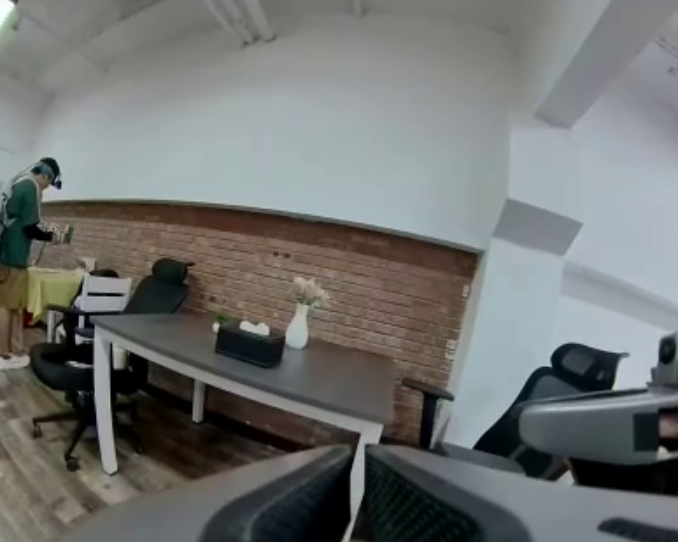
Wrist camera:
Say whether pixel (x=118, y=306) is located less than 0.9 m from the camera that shot this.
Answer:
No
Does pixel (x=444, y=379) fall at a range of less than 0.7 m from the camera?
Answer:
No
Is pixel (x=225, y=211) or pixel (x=423, y=113) the nearer one?
Answer:
pixel (x=423, y=113)
How much distance lies between pixel (x=225, y=211) and pixel (x=444, y=379), point to point? Measure in meters.
Answer:
1.7
